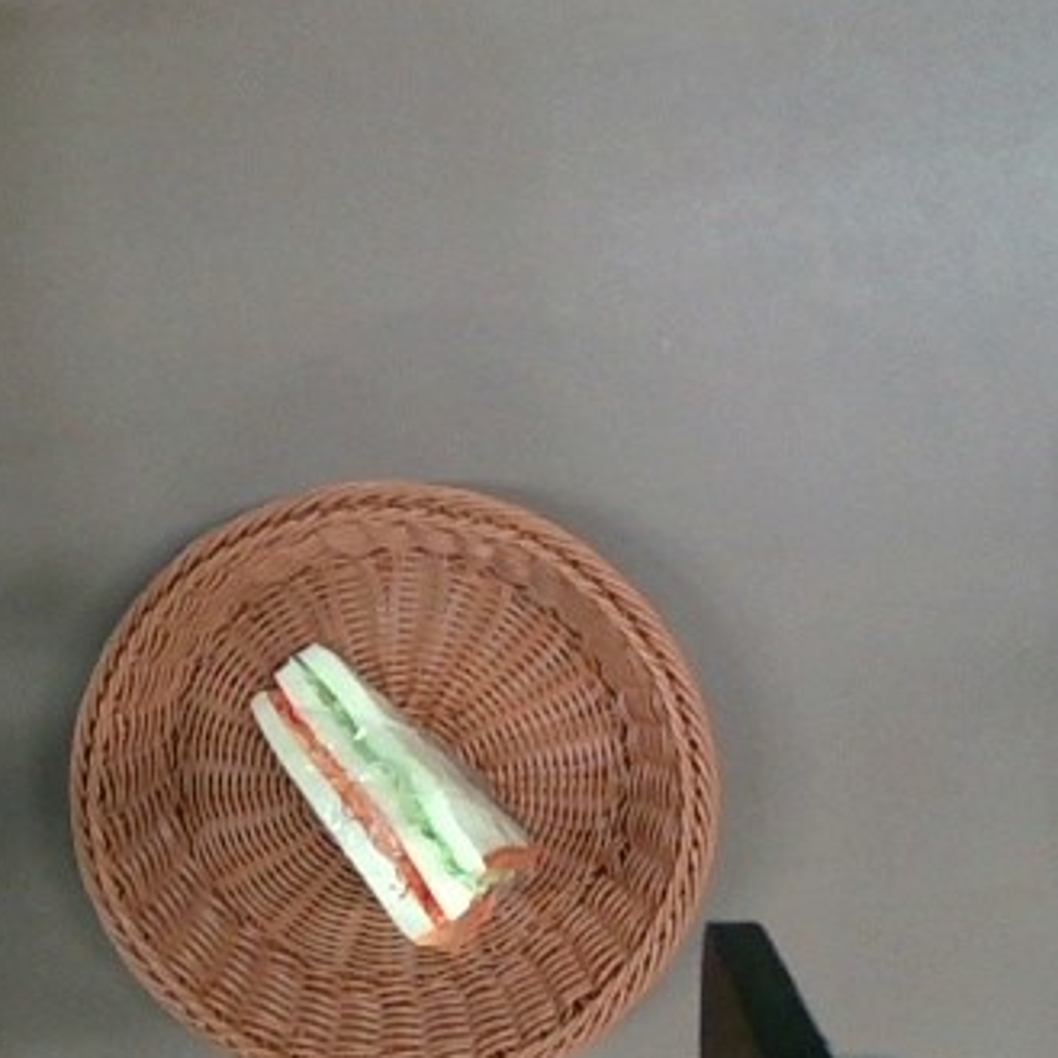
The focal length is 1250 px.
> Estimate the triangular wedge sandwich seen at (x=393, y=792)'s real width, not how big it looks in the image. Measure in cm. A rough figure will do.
The triangular wedge sandwich seen at (x=393, y=792) has a width of 6 centimetres.
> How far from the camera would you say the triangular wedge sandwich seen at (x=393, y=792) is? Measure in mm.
The camera sees the triangular wedge sandwich seen at (x=393, y=792) at a depth of 529 millimetres.
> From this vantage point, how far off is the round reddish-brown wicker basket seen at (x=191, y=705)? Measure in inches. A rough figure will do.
From the lens, the round reddish-brown wicker basket seen at (x=191, y=705) is about 24 inches away.
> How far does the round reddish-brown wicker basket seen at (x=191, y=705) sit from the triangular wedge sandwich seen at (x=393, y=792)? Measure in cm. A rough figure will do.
Measured in 3D, the distance from the triangular wedge sandwich seen at (x=393, y=792) to the round reddish-brown wicker basket seen at (x=191, y=705) is 13 centimetres.
